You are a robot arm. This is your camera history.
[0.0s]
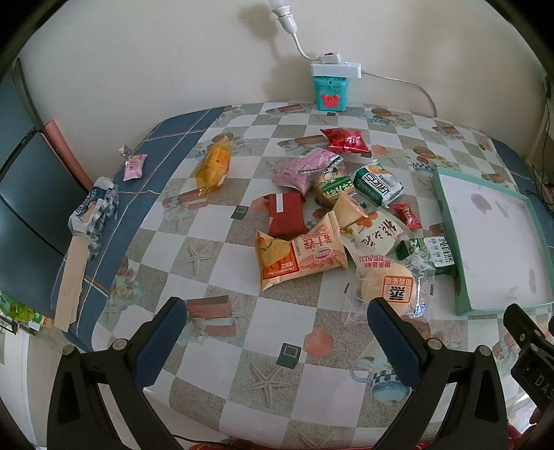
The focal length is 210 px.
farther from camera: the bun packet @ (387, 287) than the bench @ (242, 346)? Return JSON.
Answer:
{"answer": false}
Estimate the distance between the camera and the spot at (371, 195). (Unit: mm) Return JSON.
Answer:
{"answer_mm": 269}
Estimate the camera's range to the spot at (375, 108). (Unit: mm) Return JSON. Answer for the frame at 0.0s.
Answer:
{"answer_mm": 425}
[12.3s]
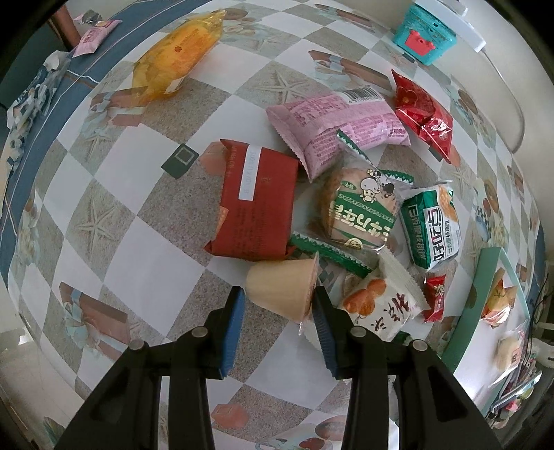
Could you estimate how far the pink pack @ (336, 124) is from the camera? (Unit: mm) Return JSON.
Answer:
{"answer_mm": 114}
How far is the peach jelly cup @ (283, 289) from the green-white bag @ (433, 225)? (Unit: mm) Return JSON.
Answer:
{"answer_mm": 118}
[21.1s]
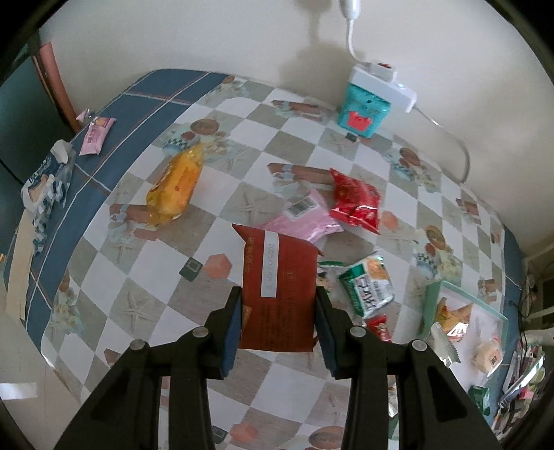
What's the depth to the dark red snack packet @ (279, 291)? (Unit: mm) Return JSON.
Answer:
{"answer_mm": 108}
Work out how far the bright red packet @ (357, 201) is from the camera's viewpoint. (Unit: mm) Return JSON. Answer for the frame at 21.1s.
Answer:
{"answer_mm": 236}
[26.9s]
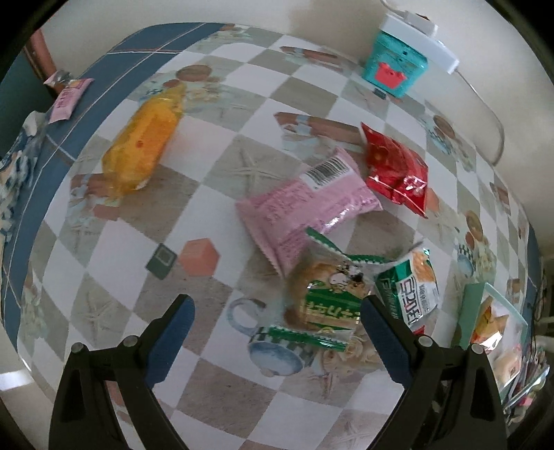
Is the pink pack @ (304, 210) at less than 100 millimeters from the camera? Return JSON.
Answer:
{"answer": false}
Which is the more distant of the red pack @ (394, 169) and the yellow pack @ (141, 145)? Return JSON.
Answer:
{"answer": "red pack"}
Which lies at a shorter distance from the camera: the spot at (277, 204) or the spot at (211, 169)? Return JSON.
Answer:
{"answer": "spot at (277, 204)"}
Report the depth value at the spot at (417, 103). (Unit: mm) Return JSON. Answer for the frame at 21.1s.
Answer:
{"answer_mm": 279}
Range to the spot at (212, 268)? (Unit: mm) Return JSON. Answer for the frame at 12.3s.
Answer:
{"answer_mm": 134}
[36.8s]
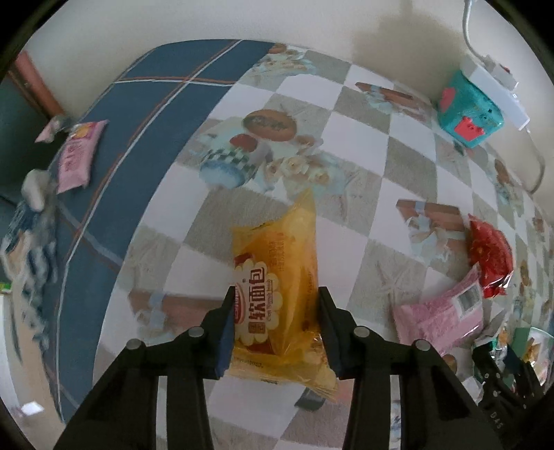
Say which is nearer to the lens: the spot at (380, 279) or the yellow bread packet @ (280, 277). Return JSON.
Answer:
{"answer": "yellow bread packet @ (280, 277)"}
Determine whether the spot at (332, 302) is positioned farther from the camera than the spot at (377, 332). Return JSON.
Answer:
{"answer": false}
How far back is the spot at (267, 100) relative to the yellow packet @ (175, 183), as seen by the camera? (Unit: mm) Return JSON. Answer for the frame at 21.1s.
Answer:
{"answer_mm": 139}
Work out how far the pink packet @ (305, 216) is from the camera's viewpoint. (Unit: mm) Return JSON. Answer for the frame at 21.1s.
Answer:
{"answer_mm": 225}
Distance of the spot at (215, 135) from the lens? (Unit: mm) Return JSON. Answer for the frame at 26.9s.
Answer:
{"answer_mm": 178}
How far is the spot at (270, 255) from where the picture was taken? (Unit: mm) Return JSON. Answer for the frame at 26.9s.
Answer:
{"answer_mm": 137}
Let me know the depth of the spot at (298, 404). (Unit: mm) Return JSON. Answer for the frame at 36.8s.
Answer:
{"answer_mm": 124}
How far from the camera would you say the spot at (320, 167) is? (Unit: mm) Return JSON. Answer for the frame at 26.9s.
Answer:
{"answer_mm": 146}
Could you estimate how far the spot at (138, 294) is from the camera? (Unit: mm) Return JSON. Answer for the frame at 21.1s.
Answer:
{"answer_mm": 206}
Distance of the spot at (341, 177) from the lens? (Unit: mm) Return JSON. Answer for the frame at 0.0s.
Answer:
{"answer_mm": 267}
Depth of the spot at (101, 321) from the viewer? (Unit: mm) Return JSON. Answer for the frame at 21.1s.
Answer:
{"answer_mm": 184}
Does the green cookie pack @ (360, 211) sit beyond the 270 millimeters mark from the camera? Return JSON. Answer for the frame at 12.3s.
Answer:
{"answer": false}
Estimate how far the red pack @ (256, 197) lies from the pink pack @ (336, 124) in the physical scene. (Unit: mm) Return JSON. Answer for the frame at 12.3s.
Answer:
{"answer_mm": 67}
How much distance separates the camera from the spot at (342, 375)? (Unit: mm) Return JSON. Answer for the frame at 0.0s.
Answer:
{"answer_mm": 170}
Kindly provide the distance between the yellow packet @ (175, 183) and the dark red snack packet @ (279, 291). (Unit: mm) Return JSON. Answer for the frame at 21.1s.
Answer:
{"answer_mm": 176}
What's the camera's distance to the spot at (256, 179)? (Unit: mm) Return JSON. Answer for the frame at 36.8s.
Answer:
{"answer_mm": 167}
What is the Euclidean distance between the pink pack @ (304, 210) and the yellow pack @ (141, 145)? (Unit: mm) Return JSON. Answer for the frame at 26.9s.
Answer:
{"answer_mm": 127}
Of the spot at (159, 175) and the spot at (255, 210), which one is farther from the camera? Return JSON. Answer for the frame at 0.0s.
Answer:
{"answer": "spot at (159, 175)"}
